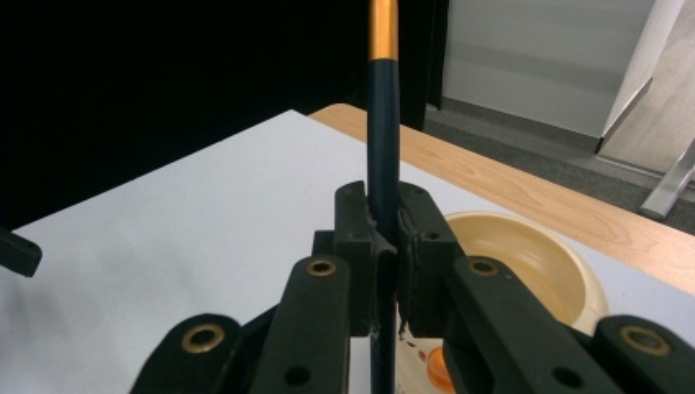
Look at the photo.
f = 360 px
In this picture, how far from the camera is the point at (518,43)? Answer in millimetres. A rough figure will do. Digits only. 1474
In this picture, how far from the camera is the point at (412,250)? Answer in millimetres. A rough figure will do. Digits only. 77
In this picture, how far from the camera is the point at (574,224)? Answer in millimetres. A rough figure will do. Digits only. 351
